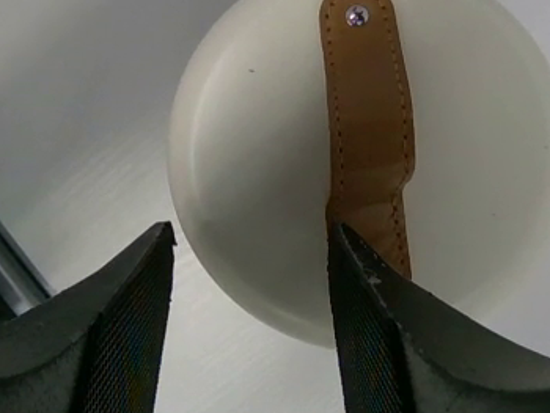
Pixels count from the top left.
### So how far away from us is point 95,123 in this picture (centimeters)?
Around 31.9 cm.

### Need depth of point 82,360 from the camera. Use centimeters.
Around 7.7 cm.

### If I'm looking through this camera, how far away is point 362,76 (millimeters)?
Around 155 mm.

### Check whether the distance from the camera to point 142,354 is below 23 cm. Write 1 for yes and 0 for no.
1

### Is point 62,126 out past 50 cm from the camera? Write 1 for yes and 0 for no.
0

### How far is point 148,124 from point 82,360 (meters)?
Around 0.254 m.

